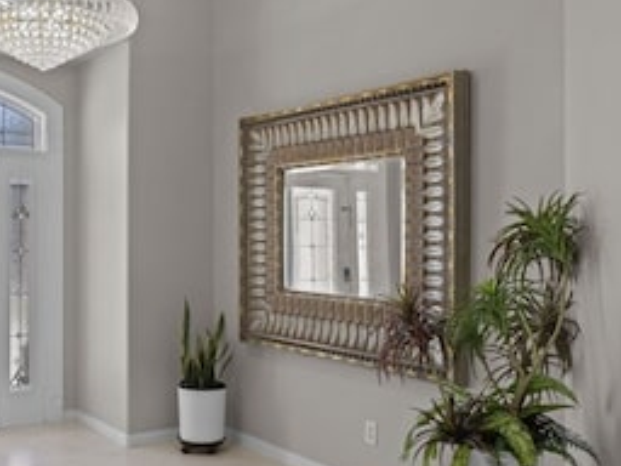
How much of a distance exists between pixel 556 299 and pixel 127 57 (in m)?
3.19

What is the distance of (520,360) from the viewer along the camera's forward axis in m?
2.97

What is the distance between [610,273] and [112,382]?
3.48 m

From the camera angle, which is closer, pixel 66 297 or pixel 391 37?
pixel 391 37

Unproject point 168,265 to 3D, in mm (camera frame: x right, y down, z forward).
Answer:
(-952, 217, 5215)

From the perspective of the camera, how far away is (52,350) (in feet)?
18.6

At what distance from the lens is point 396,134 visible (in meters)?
4.15

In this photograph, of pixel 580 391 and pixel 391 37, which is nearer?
pixel 580 391

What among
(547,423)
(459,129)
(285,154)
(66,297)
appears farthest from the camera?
(66,297)

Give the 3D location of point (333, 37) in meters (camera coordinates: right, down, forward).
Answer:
(0.11, -1.09, 4.53)

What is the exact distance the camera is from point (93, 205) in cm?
550

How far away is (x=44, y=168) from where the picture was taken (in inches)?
222

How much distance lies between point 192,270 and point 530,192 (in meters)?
2.48

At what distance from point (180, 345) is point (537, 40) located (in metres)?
2.95

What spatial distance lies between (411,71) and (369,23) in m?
0.41

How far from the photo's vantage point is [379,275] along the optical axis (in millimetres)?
4285

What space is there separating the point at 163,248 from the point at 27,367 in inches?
57.2

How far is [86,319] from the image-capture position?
222 inches

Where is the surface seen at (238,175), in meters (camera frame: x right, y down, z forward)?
(-0.48, -0.37, 5.13)

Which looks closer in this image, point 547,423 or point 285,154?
point 547,423

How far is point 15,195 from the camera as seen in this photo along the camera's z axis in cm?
553

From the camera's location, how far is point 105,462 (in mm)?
4717

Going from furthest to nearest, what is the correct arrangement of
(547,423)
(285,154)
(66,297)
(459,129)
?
(66,297) > (285,154) > (459,129) > (547,423)
